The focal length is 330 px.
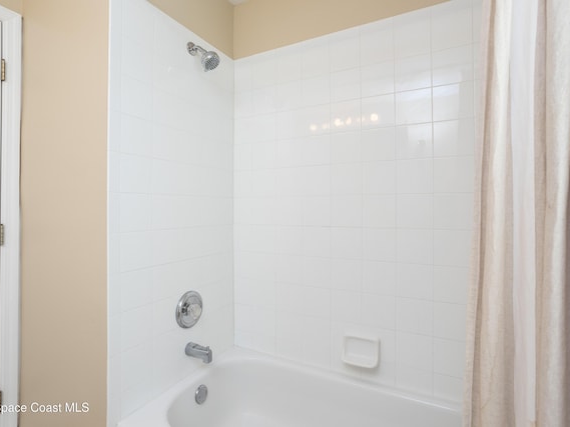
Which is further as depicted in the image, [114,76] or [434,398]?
[434,398]

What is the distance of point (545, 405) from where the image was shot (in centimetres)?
60

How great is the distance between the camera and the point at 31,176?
1417mm

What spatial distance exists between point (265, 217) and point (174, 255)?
56 cm

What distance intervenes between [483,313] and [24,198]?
5.84ft

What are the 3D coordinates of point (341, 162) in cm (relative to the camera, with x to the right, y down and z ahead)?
(28, -26, 167)

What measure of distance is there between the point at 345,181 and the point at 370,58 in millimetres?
605

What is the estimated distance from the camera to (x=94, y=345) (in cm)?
124

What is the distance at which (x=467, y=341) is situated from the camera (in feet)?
2.60

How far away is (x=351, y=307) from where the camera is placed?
1653mm

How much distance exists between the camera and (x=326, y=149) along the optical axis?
170 cm

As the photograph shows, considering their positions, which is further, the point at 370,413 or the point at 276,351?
the point at 276,351

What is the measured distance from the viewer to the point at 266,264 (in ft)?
6.11

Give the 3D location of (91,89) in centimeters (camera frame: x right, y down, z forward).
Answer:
(-76, -49, 126)

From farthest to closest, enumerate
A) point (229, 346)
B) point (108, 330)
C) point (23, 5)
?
point (229, 346), point (23, 5), point (108, 330)

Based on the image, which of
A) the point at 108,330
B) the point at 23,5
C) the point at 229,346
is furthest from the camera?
the point at 229,346

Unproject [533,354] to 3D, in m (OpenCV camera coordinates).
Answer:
(0.49, 0.28, 0.66)

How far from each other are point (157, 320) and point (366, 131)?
1311 mm

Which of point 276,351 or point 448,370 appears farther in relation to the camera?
point 276,351

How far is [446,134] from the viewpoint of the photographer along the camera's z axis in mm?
1458

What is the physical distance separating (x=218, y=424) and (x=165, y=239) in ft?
3.29

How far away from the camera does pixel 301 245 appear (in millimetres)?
1770

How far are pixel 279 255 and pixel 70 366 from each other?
107cm
